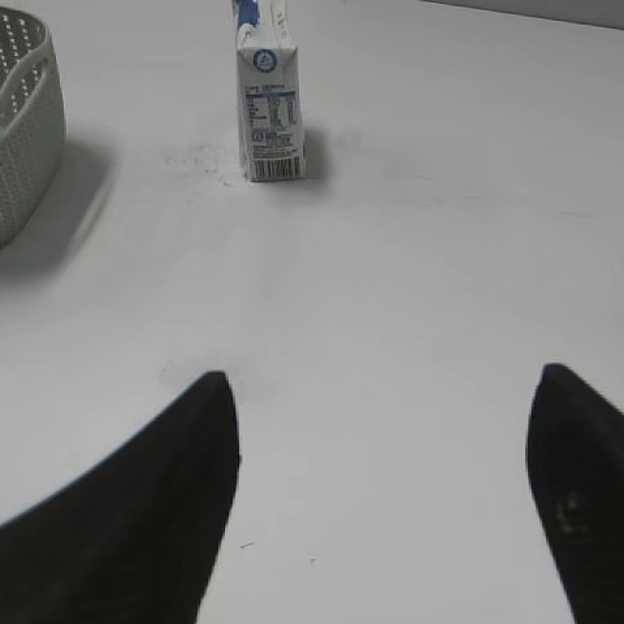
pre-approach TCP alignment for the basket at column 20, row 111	207 millimeters left, 13 millimeters up
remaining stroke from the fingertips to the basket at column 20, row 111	286 millimeters
